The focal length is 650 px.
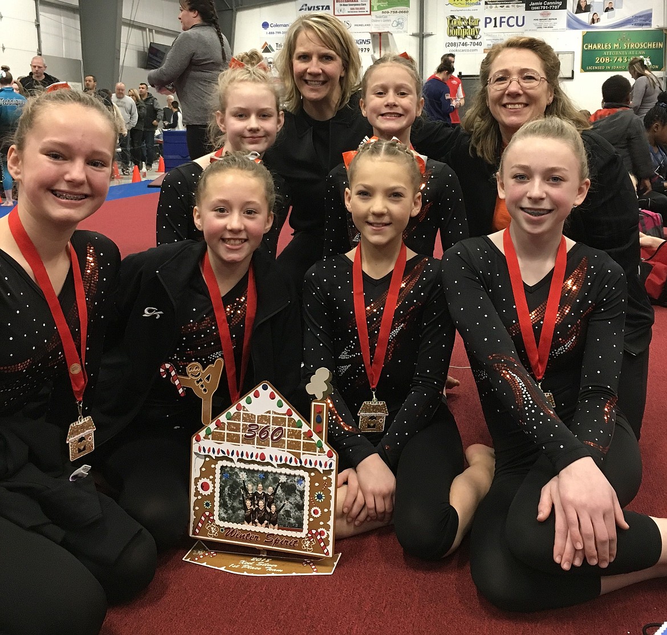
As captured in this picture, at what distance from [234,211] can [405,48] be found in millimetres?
13059

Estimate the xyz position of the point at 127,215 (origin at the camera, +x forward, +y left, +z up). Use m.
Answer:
(6.51, 2.06, 1.02)

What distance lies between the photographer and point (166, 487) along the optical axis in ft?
4.95

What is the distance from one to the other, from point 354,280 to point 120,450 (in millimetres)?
733

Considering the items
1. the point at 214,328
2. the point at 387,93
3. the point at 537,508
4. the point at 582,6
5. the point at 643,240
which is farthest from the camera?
the point at 582,6

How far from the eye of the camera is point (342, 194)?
2041mm

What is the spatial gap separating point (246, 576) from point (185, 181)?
1187 mm

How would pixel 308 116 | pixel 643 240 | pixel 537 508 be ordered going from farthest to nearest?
pixel 643 240 → pixel 308 116 → pixel 537 508

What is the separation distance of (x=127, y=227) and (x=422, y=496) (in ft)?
16.4

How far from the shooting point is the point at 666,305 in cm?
356

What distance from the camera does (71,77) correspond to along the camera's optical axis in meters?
12.9

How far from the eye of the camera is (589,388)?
148cm

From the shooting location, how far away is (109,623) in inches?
50.8

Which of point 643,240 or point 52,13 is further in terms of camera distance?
point 52,13

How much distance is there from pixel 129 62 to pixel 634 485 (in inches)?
575

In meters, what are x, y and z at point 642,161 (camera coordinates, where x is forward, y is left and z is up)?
(4.77, -2.27, 1.14)

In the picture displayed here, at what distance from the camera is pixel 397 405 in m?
1.75

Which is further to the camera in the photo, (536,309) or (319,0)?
(319,0)

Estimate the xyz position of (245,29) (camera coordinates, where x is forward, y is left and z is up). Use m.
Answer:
(14.89, 2.01, 6.58)

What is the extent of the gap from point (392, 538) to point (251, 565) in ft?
1.16

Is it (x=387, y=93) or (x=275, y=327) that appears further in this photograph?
(x=387, y=93)

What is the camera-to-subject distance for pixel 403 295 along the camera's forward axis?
1699mm

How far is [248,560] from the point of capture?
1.47m
